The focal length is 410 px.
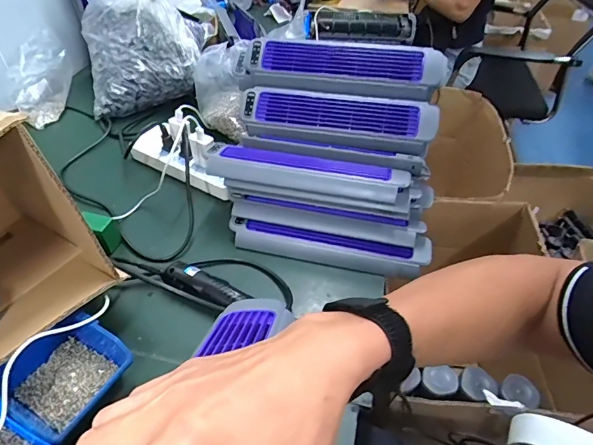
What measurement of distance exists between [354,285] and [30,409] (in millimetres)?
417

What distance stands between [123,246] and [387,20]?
926mm

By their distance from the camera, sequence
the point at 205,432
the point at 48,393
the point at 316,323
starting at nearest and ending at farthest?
the point at 205,432 < the point at 316,323 < the point at 48,393

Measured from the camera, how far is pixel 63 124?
87.3 cm

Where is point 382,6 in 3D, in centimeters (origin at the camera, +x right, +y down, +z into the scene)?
(30.1, -76.2, 145.0)

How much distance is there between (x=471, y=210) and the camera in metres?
1.066

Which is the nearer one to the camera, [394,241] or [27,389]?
[27,389]

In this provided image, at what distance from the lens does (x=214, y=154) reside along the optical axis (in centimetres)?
60.5

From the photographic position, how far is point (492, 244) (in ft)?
3.546

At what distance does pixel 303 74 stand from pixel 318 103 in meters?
0.060

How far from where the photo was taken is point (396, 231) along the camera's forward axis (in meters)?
0.599

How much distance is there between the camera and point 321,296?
570 mm

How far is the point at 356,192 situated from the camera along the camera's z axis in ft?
1.931

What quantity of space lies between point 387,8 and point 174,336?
1.345 meters

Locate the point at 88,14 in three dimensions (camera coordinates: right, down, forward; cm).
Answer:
(-45.0, -45.0, 89.4)

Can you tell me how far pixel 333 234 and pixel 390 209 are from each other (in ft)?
0.300

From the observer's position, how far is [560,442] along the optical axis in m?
0.525

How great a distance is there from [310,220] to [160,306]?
0.807 feet

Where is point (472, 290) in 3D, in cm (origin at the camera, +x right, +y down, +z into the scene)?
(13.4, 5.1, 31.3)

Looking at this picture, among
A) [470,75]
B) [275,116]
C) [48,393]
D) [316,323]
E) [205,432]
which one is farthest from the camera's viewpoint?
[470,75]

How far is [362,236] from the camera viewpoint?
0.612m

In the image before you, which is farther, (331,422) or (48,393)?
(48,393)

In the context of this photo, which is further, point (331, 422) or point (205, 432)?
point (331, 422)
